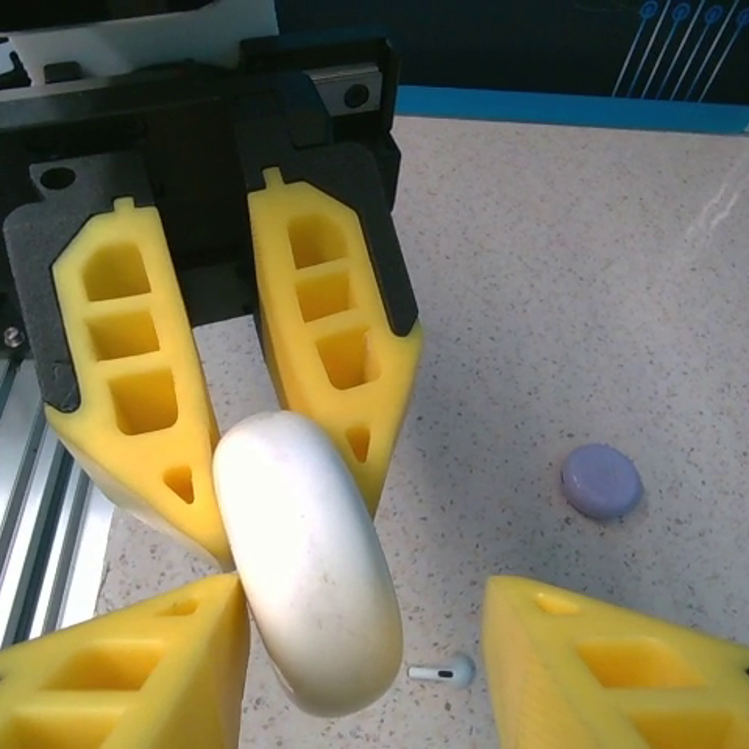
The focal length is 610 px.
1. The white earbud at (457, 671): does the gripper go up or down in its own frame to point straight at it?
Down
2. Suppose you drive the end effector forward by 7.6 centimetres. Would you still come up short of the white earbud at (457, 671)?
Yes
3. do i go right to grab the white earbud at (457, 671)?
Yes
